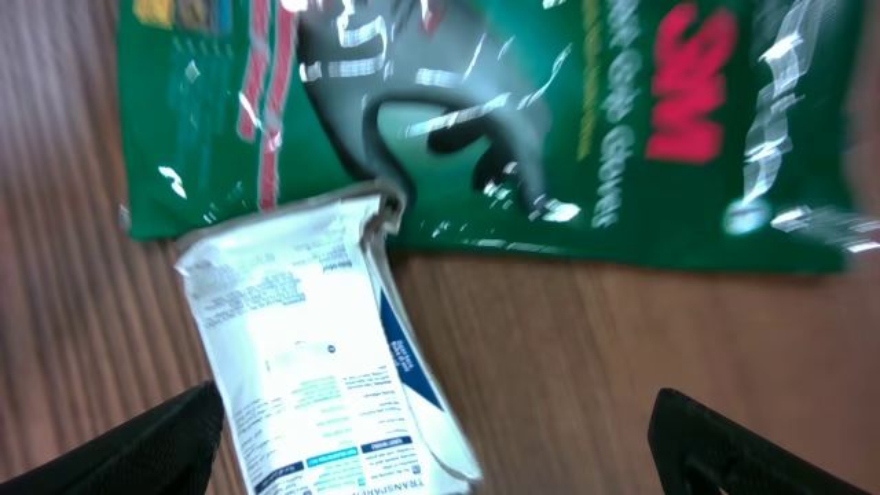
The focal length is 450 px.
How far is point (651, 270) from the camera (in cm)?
19.0
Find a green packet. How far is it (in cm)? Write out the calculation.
Position in the image: (600, 129)
Endpoints: (123, 136), (844, 136)
Size in pixels = 844 - 123 = 721 px
Real size ≈ 28.5 cm
Distance = focal length · real size / size in pixels = 450 · 28.5 / 721 = 17.8 cm
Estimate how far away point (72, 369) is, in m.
0.176
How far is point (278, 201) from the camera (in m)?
0.163
